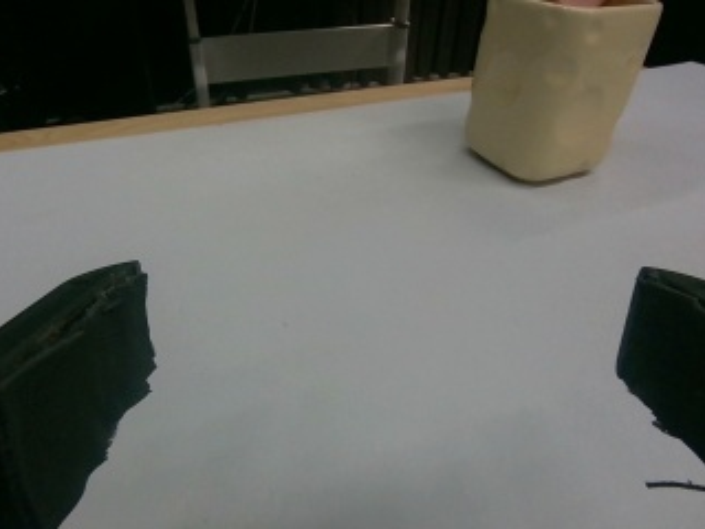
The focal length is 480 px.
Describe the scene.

A pale, cream-coloured container stands near the far edge of a white table with a wooden border. Two dark gripper fingers with ragged edges reach in from the left and right. Behind the table is a dark background with a metal frame.

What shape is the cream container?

It is a faceted, cup-like shape with flat sides that narrows towards the base.

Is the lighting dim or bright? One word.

Dim

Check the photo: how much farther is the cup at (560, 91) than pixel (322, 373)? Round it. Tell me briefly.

Roughly 9 centimeters.

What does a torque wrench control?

How tightly a fastener is turned

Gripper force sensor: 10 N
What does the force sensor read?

The gripper force sensor reads 10 N.

